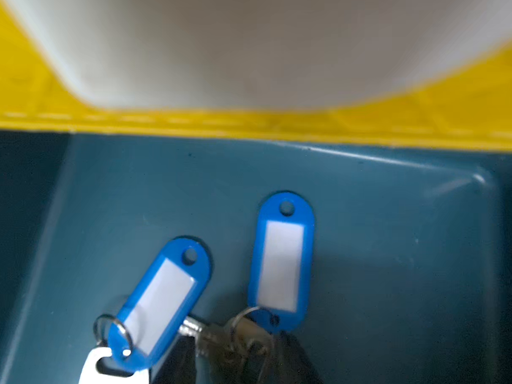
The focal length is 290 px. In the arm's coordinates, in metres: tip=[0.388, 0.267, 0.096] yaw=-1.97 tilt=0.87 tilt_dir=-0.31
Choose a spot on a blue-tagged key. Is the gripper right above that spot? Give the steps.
Blue-tagged key: at (284, 239)
Where the gripper would land: (238, 343)
Error right in the image: about 0.019 m
Error up in the image: about 0.035 m
Image right, in the arm's axes = (cos(yaw), sin(yaw)) = (cos(-1.97), sin(-1.97)) = (-0.389, -0.921)
Image up, in the arm's axes = (-sin(yaw), cos(yaw)) = (0.921, -0.389)
Move = error right * image right + error up * image up = 0.019 * (-0.389, -0.921) + 0.035 * (0.921, -0.389) = (0.025, -0.031) m
Target = tip + move = (0.388, 0.267) + (0.025, -0.031) = (0.413, 0.236) m
Length of the move = sqrt(0.025^2 + (-0.031)^2) = 0.040 m
Lined up (within 0.02 m)? 0.040 >= 0.02, so no
